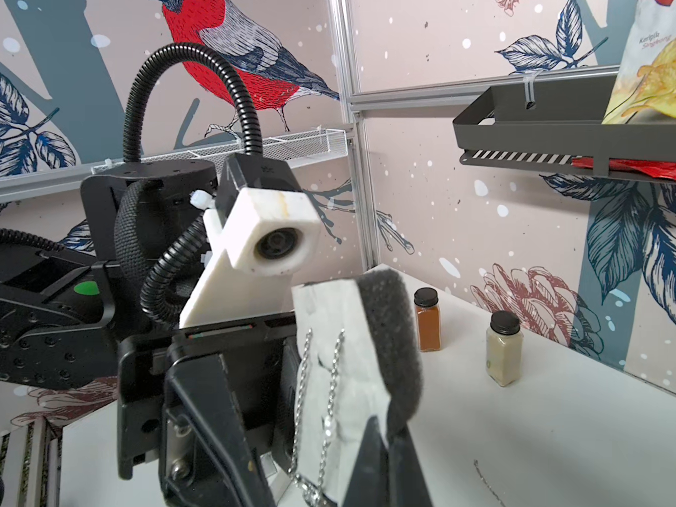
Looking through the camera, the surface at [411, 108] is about 67 centimeters away.
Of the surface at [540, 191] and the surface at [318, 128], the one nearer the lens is the surface at [540, 191].
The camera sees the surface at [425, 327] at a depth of 59 centimeters.
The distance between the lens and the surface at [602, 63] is 42 centimeters.
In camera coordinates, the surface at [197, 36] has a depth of 65 centimeters.
